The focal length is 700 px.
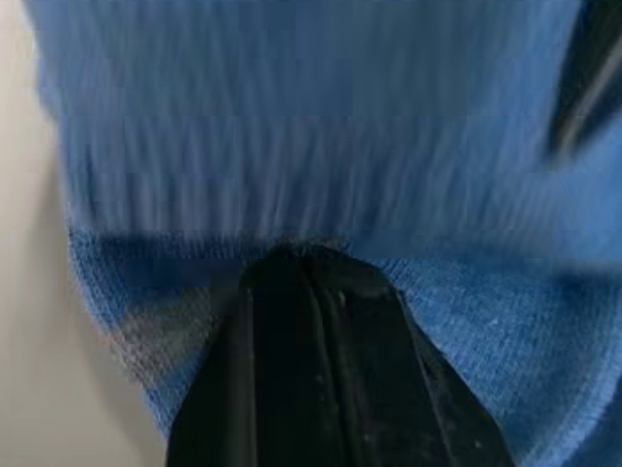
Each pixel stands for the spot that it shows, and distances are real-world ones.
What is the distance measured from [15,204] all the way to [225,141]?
0.146ft

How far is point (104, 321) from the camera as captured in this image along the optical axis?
0.301ft

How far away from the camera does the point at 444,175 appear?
0.079 m

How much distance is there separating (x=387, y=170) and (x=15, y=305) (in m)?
0.057

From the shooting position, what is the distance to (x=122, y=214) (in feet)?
0.282

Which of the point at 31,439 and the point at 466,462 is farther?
the point at 31,439

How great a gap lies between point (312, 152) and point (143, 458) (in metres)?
0.046

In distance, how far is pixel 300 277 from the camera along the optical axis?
7.7 cm

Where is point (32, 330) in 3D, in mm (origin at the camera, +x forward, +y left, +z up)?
(96, 39, -14)

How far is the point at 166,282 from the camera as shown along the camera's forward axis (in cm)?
8.9

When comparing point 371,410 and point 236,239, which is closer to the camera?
point 371,410

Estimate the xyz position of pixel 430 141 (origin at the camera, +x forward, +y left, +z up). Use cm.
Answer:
(7.5, -1.2, 1.0)

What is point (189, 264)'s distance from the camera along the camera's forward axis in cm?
8.9

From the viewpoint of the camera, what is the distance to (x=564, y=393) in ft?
0.311

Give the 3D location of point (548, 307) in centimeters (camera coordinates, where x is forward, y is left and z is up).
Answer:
(9.7, -3.1, -1.0)

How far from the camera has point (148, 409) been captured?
9.0cm

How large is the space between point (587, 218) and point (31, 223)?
0.076 meters

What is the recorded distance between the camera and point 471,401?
69 millimetres

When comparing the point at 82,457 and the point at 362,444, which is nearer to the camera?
the point at 362,444
